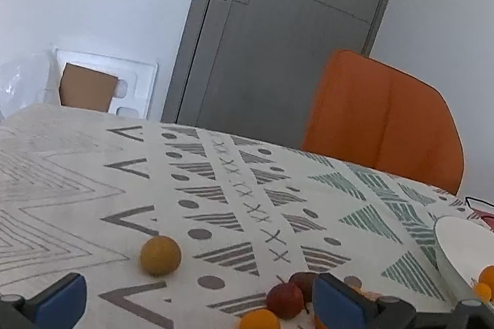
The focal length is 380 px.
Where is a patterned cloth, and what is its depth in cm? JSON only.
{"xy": [58, 191], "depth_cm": 29.5}
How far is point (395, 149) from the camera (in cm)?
81.9
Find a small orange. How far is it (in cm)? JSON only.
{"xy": [260, 327], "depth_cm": 20.6}
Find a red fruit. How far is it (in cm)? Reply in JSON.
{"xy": [286, 301], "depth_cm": 23.4}
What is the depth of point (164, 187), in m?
0.342
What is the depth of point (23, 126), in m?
0.377
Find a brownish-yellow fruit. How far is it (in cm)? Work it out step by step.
Pixel: (161, 255)
Endpoints: (140, 256), (181, 256)
Size in the image = 181 - 140 = 41 px
Real size ≈ 2.7 cm
Distance from the camera = focal length * real size / size in the image = 380 * 2.7 / 41 = 25.0 cm
